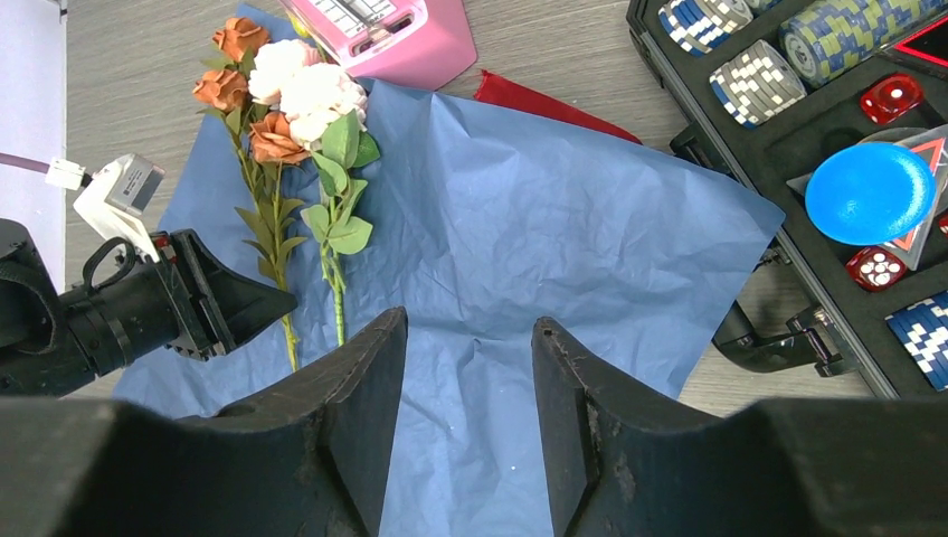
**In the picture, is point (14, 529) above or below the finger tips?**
Below.

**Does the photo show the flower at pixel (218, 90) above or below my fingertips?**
Above.

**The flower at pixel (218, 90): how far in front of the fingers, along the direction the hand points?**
12.8 inches.

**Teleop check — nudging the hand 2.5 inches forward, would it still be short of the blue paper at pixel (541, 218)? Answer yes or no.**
Yes.

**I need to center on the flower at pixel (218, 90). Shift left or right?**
Left.

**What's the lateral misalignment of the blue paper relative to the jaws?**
1.8 inches to the right.

